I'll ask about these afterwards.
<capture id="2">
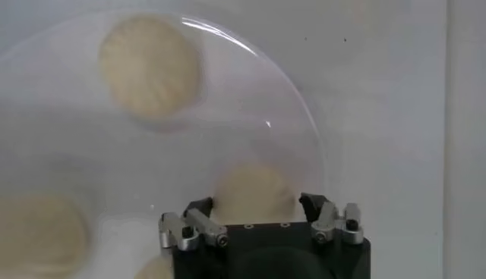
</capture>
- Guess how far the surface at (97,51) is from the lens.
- Approximately 21.8 centimeters.
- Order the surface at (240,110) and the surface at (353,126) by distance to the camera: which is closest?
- It's the surface at (240,110).
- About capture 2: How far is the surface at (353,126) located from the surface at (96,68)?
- I get 27.3 centimeters.
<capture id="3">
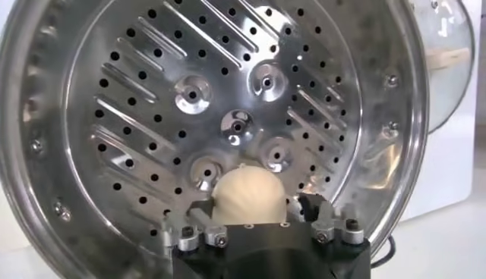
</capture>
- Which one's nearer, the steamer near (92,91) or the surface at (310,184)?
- Going with the steamer near (92,91).
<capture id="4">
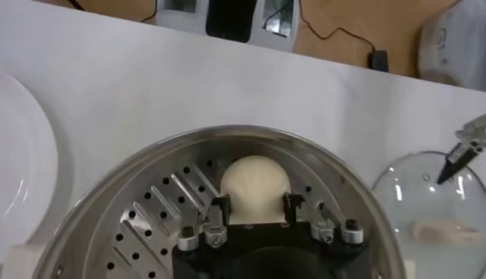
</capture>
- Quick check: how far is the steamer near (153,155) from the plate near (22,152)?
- It comes to 28.6 centimeters.
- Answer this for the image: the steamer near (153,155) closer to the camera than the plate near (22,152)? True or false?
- True
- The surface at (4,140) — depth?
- Depth: 34.8 centimeters.
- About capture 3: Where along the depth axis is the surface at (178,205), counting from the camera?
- The camera is 23.5 centimeters from the surface at (178,205).
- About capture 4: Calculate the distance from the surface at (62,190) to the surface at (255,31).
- I get 83.2 centimeters.
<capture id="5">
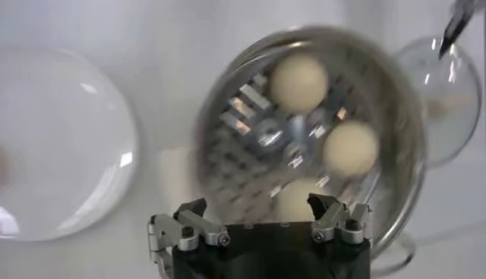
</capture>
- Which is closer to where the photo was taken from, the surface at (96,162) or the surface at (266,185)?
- The closer one is the surface at (266,185).
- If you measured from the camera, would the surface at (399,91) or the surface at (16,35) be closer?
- That would be the surface at (399,91).
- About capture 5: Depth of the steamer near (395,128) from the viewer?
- Estimated at 35.8 centimeters.
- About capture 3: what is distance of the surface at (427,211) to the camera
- Roughly 54.4 centimeters from the viewpoint.
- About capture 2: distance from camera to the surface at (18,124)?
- Somewhere near 20.3 centimeters.
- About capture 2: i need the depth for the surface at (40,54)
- Around 21.3 centimeters.
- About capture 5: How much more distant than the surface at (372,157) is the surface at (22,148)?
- I'd say 6.7 centimeters.
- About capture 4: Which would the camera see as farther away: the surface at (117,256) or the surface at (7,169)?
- The surface at (7,169), I'd say.
